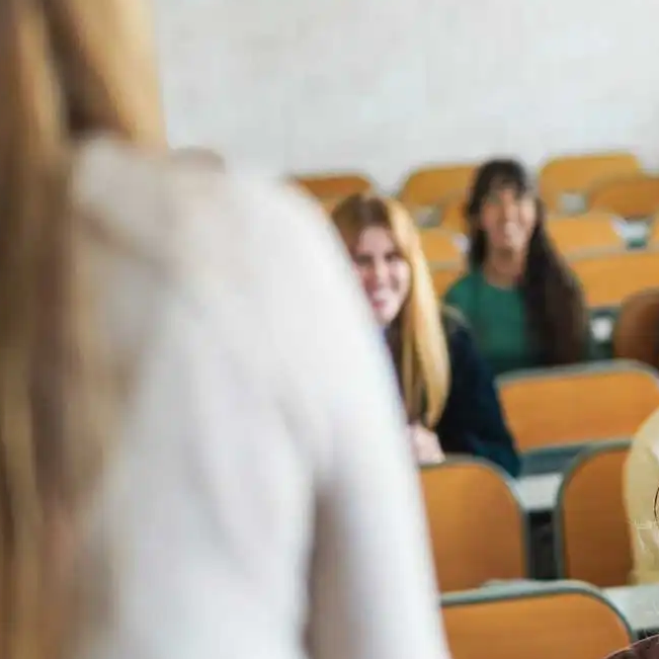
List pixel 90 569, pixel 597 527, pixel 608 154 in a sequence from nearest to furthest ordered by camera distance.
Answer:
pixel 90 569, pixel 597 527, pixel 608 154

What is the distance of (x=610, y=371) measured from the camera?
177 inches

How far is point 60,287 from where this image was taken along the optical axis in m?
0.79

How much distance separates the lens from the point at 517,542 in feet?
12.3

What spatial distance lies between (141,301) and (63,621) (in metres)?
0.15

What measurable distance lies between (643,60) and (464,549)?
5.56 meters

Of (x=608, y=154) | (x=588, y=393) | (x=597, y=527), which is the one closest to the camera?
(x=597, y=527)

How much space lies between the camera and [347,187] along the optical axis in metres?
8.24

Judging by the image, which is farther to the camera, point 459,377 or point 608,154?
point 608,154

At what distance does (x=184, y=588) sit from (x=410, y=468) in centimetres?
15

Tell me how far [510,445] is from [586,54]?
4849mm

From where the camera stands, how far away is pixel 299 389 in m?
0.82

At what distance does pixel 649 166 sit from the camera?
29.3 feet

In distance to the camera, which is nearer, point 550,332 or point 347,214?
point 347,214

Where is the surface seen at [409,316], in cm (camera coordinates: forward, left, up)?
(429, -19, 3)

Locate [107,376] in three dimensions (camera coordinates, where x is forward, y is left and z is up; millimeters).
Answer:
(796, 99, -21)

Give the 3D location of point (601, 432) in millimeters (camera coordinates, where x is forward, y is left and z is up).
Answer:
(4525, -700, -265)

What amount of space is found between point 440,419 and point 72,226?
355 centimetres

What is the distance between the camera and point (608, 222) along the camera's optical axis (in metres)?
6.71

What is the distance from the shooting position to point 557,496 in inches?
147

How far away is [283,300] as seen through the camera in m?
0.82

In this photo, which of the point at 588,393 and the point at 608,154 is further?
the point at 608,154

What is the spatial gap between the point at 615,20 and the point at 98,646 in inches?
327
